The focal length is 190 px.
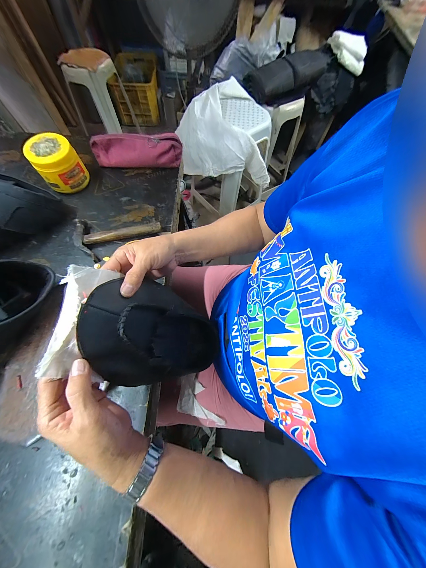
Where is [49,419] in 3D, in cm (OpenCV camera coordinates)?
(-15.8, 13.1, 18.7)

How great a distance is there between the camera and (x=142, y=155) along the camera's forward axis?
49.5cm

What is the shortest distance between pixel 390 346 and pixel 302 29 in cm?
185.6

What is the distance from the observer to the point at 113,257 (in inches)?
10.55

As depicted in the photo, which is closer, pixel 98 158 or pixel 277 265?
pixel 277 265

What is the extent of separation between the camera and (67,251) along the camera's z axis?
0.426 m

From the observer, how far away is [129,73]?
1550mm

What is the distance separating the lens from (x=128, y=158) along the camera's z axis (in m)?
0.500

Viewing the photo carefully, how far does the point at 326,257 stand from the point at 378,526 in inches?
7.96

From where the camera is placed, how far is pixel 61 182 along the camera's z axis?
1.469 feet

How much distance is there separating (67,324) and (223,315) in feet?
0.839

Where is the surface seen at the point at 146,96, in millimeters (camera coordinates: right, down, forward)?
(-526, -1480, 1508)

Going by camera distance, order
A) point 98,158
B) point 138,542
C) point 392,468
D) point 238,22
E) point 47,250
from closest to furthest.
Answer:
point 392,468 < point 138,542 < point 47,250 < point 98,158 < point 238,22

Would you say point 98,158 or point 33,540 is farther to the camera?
point 98,158

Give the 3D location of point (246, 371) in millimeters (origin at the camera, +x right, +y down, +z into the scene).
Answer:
(45, 119, 264)

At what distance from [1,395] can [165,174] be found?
56.1 centimetres

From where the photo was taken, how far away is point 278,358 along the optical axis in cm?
21.8

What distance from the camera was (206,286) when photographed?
20.52 inches

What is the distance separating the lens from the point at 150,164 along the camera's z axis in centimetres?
50.9

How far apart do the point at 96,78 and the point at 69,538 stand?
180.9 cm

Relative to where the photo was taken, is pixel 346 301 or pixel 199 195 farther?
pixel 199 195

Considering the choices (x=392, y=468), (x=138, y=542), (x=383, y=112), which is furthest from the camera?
(x=138, y=542)

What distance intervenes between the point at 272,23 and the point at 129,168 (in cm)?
133.2
